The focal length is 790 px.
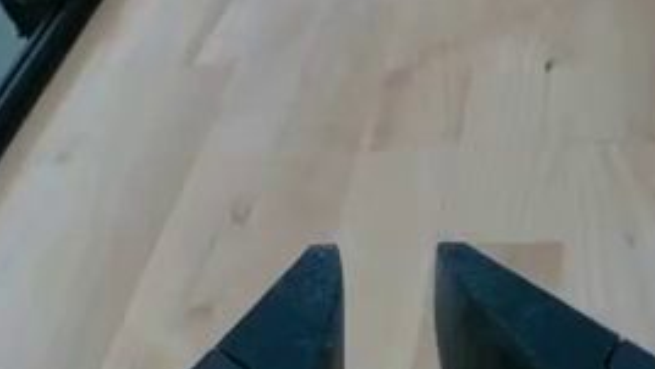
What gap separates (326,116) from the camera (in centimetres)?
38.1

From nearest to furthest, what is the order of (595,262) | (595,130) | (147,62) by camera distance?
(595,262) < (595,130) < (147,62)

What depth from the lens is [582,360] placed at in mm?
73

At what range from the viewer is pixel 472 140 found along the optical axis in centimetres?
33.1

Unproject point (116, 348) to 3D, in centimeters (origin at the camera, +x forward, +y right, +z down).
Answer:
(34.3, -9.1, 7.0)

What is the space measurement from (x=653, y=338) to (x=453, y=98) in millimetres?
140

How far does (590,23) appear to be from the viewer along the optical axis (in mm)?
345

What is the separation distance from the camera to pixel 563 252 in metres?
0.281

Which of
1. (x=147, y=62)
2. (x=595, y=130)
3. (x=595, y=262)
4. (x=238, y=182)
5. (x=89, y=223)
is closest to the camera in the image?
(x=595, y=262)

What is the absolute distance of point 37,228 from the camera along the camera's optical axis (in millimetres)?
422

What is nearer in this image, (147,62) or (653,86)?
(653,86)

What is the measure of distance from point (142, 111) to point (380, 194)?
0.592 feet

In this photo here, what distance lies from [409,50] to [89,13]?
0.280m

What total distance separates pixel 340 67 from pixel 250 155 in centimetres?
6.5

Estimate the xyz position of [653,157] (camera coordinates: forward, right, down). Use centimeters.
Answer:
(28.9, 11.8, -1.0)

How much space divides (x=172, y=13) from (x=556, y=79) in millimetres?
274

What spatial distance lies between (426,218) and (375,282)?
1.29 inches

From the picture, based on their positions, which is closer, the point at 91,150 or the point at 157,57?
the point at 91,150

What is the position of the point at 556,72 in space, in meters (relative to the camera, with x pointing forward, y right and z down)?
(0.335, 0.096, -0.048)

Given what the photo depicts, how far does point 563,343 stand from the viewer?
76 millimetres

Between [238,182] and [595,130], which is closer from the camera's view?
[595,130]

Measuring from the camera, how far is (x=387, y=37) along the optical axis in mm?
398

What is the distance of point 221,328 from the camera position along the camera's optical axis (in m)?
0.325
